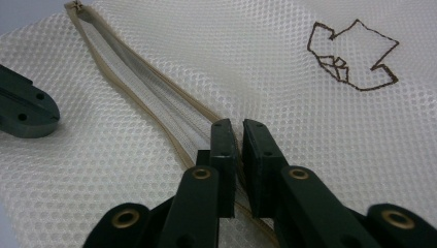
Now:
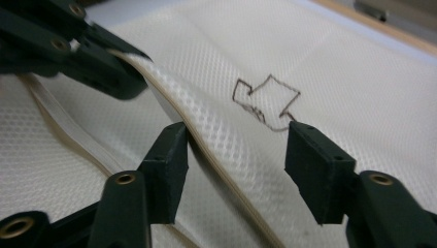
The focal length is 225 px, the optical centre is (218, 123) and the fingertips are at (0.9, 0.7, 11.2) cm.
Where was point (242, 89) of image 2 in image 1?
[322, 33]
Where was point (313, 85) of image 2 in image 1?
[417, 33]
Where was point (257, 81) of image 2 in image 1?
[340, 24]
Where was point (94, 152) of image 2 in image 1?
[150, 104]
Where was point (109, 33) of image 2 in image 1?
out of view
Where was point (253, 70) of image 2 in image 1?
[334, 13]
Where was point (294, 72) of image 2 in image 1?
[389, 17]
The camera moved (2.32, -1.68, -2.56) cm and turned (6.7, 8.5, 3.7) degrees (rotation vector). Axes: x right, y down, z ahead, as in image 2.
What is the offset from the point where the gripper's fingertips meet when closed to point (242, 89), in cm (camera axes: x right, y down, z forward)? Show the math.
Same point in image 1: (322, 33)
Lens distortion: small
Corrected for the turn = (322, 33) rotated by (-6.7, -8.5, -3.7) degrees = (276, 61)
Parallax in x = 276 - 242 = 34 px
Pixels from centre = 276 - 218 = 58 px
Depth = (focal length * move right - pixels from centre * move ahead) / parallax = (225 * 2.32 - 58 * (-2.56)) / 34 = (522 - (-148.48)) / 34 = 670.48 / 34 = 19.7 cm
Right of the camera = (x - centre x) * depth / focal length = (242 - 218) * 19.7 / 225 = 2.1 cm
Down from the camera = (y - centre y) * depth / focal length = (89 - 123) * 19.7 / 225 = -3.0 cm
From the fingertips = (right, down, depth) - fingertips = (2.1, -3.0, 19.7) - (0.9, 0.7, 11.2) = (1.2, -3.7, 8.5) cm
If I closed now, would that point be between the fingertips? no
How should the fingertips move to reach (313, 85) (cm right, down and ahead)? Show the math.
Same point in image 1: (417, 33)
Lens distortion: small
Corrected for the turn = (417, 33) rotated by (-6.7, -8.5, -3.7) degrees = (354, 60)
Parallax in x = 354 - 313 = 41 px
Pixels from centre = 354 - 218 = 136 px
Depth = (focal length * move right - pixels from centre * move ahead) / parallax = (225 * 2.32 - 136 * (-2.56)) / 41 = (522 - (-348.16)) / 41 = 870.16 / 41 = 21.2 cm
Right of the camera ≈ 9.1 cm
Down from the camera ≈ -3.6 cm
From the fingertips = (right, down, depth) - fingertips = (9.1, -3.6, 21.2) - (0.9, 0.7, 11.2) = (8.2, -4.3, 10.0) cm
If I closed now, would that point be between the fingertips? no
